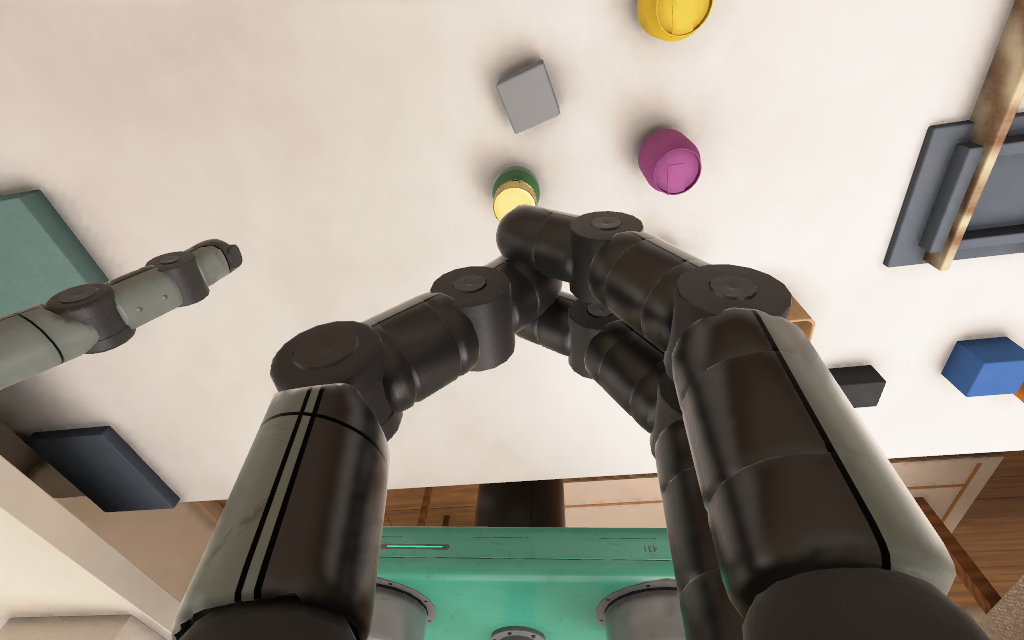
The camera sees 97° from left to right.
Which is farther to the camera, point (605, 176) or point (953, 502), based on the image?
point (953, 502)

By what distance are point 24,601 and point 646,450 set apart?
0.951m

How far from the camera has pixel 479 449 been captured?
0.651m

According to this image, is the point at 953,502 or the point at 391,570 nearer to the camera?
the point at 391,570

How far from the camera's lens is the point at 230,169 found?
433 mm

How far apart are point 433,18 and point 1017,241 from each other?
1.797 ft

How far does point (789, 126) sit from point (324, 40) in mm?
394

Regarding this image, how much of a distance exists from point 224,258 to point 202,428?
0.565 meters

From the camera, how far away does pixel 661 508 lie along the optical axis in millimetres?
1953

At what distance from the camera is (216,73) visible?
0.386 meters

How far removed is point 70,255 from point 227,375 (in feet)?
0.663

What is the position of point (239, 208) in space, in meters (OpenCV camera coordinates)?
(-0.272, -0.111, 0.455)

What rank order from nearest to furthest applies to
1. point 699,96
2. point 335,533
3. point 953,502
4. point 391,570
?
point 335,533 < point 699,96 < point 391,570 < point 953,502

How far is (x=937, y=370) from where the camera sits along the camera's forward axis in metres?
0.532

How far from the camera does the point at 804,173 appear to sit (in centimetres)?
41.1

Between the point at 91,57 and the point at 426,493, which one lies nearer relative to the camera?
the point at 91,57

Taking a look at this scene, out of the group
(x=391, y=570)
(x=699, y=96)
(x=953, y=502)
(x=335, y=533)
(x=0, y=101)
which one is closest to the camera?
(x=335, y=533)

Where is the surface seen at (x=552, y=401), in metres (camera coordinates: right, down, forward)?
(0.052, 0.105, 0.589)

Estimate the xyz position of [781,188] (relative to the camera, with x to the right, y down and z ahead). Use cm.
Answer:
(24.8, -12.1, 42.0)

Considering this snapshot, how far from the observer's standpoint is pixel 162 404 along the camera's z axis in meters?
0.626

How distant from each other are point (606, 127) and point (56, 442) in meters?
0.855

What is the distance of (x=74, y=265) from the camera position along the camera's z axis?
0.476 m

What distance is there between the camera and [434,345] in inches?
3.62
